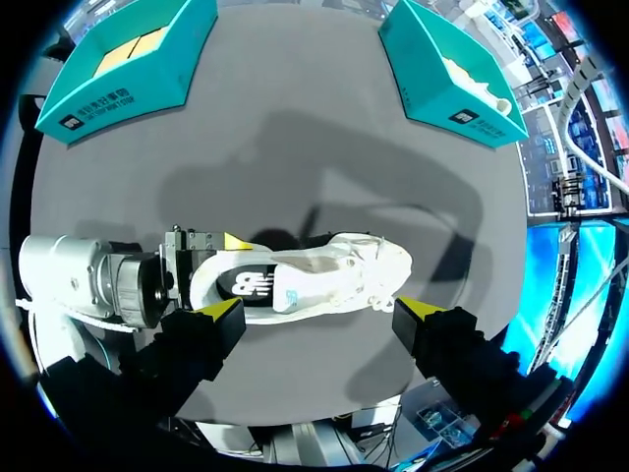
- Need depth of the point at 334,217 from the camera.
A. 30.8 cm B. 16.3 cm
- A
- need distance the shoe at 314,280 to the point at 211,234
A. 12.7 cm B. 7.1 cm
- A
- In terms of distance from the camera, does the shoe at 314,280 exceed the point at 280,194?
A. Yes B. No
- B
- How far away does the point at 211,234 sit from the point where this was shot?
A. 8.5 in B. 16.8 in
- A
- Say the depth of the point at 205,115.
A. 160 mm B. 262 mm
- B
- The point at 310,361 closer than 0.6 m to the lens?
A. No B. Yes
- B
